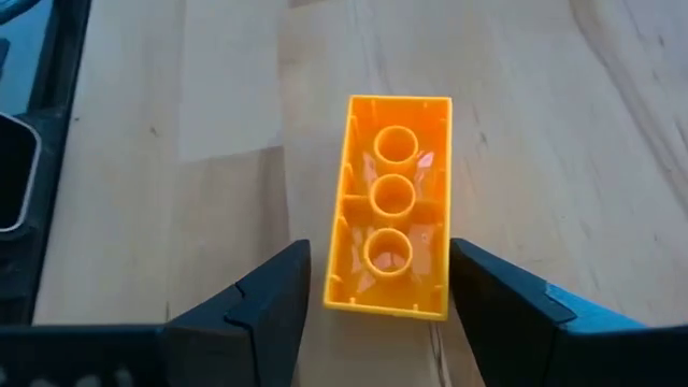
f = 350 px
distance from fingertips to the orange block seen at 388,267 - 12 mm.
